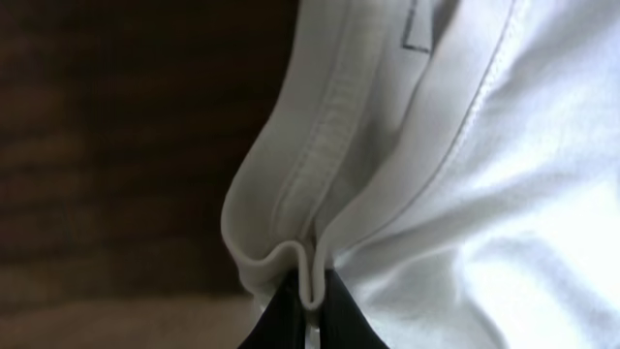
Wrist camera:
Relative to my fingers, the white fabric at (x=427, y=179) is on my right.
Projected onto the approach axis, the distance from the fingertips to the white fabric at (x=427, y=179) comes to 10 millimeters.
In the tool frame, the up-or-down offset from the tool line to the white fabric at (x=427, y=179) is 31 millimeters up.
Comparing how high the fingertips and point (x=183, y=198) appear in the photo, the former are lower.
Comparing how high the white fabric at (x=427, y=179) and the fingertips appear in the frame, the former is higher.
